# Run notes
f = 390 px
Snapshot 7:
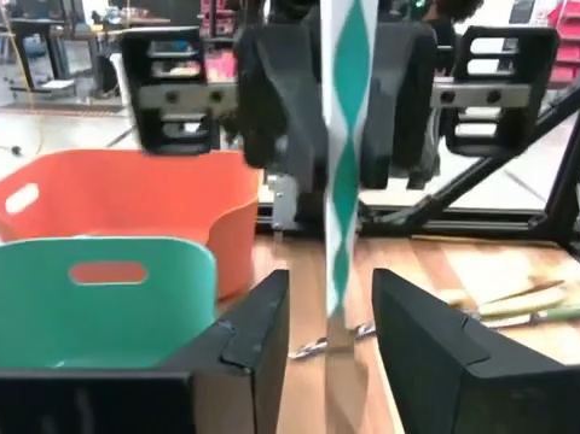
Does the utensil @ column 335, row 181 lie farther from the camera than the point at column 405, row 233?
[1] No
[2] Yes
1
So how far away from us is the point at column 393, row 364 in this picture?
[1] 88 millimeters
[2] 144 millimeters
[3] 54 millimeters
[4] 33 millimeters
1
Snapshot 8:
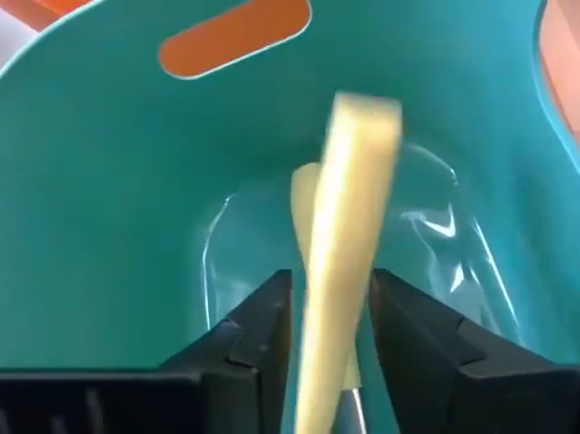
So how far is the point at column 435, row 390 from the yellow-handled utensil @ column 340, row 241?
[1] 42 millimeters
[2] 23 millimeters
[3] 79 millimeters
1
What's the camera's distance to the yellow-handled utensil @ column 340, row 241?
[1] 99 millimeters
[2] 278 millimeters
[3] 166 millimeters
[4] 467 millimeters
1
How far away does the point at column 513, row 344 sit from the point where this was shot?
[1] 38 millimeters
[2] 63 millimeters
2
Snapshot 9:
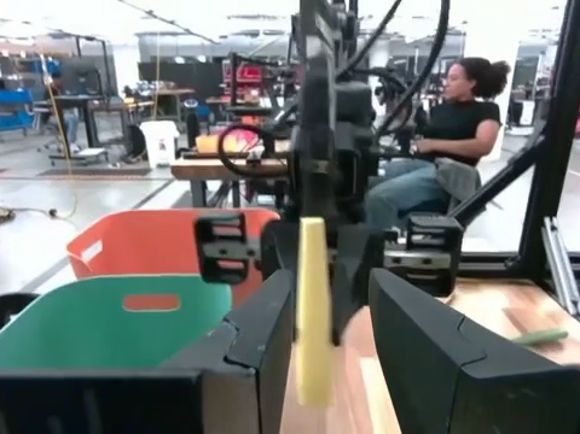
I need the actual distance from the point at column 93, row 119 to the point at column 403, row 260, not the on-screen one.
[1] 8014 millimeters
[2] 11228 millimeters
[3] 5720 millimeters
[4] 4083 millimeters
3
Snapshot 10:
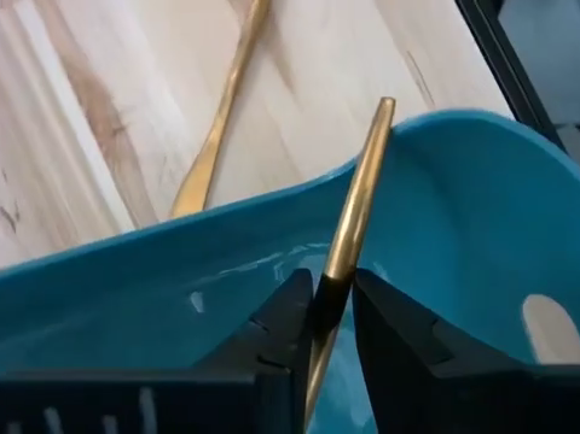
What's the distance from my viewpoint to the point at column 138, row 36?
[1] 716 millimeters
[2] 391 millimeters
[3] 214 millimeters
3
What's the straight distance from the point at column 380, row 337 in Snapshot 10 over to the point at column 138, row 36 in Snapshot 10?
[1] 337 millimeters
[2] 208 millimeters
2
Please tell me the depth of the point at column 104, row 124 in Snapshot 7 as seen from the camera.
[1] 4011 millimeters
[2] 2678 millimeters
1
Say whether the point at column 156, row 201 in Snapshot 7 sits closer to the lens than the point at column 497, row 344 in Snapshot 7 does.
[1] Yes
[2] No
2
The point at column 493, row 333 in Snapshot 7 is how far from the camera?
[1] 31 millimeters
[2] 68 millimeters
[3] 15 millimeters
2
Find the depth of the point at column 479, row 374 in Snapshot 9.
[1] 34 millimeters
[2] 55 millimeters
2
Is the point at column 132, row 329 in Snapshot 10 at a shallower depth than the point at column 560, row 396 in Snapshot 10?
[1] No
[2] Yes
1
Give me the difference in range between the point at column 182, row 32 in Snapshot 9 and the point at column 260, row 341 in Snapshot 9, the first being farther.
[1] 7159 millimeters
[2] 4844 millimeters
2
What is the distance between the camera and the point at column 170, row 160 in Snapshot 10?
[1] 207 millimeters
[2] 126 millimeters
1
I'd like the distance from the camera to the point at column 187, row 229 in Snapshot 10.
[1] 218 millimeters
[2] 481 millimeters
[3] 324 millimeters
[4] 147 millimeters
4
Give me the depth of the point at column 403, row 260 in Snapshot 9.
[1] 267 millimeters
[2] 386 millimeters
1
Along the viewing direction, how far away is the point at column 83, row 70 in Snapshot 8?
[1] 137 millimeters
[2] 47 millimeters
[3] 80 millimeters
1
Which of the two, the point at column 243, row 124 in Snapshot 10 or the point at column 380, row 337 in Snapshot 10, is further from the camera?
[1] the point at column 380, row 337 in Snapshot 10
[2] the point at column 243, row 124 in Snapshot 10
2
